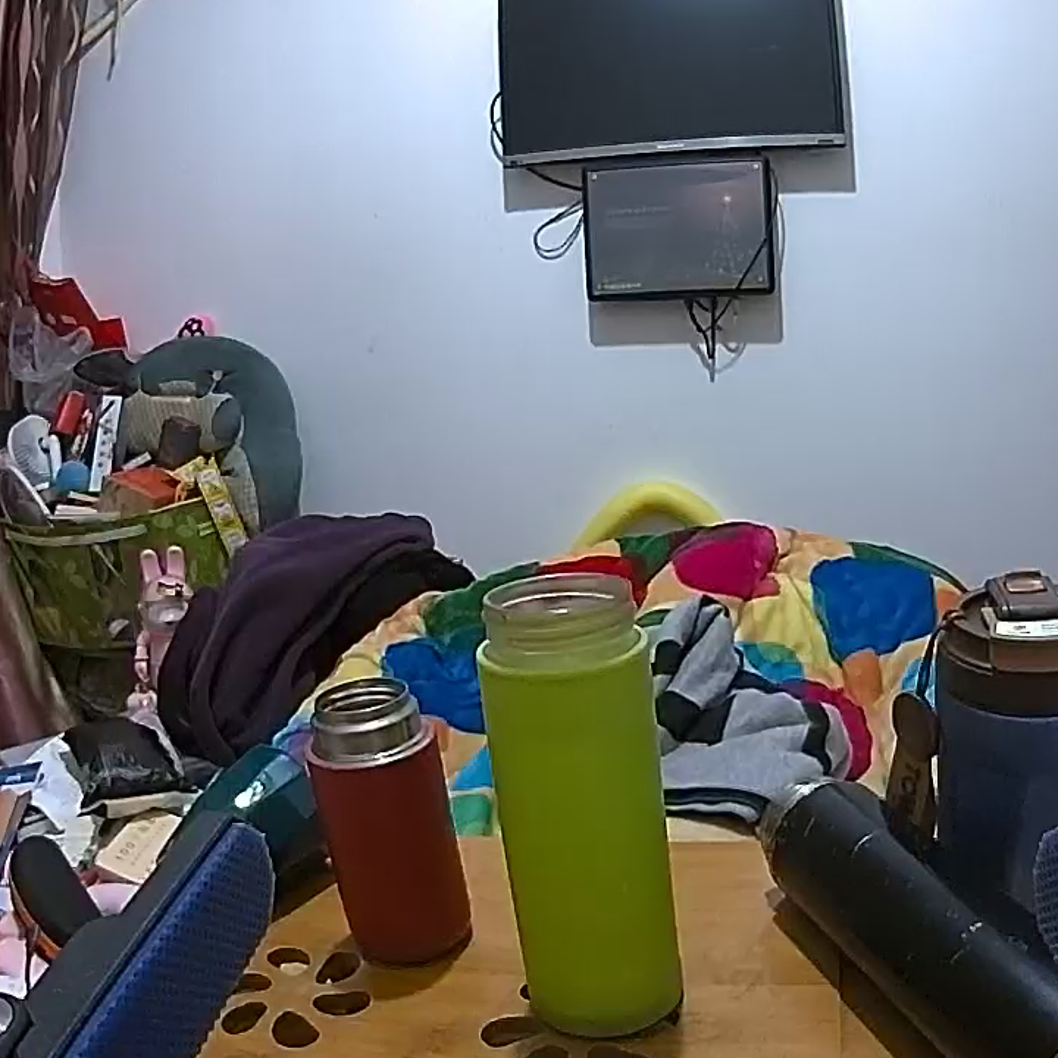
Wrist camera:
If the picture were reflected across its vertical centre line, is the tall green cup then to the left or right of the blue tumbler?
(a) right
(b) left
a
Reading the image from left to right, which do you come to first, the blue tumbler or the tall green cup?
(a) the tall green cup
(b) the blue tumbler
a
